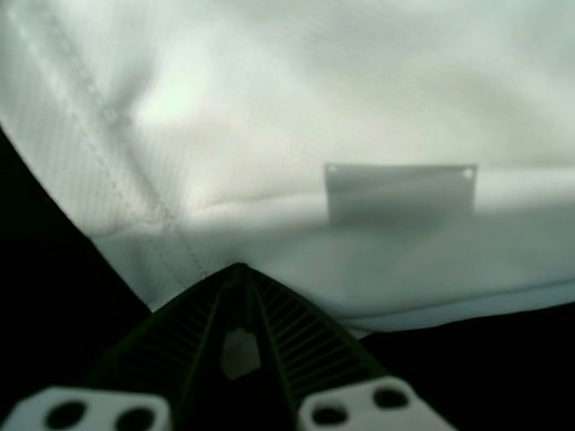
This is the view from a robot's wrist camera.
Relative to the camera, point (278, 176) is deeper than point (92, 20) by 1.2 inches.
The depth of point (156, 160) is 5.0 inches.
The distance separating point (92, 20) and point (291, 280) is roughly 3.9 inches.
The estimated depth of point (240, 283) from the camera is 5.3 inches.
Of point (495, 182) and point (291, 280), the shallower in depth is point (495, 182).
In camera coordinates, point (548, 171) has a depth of 4.6 inches.
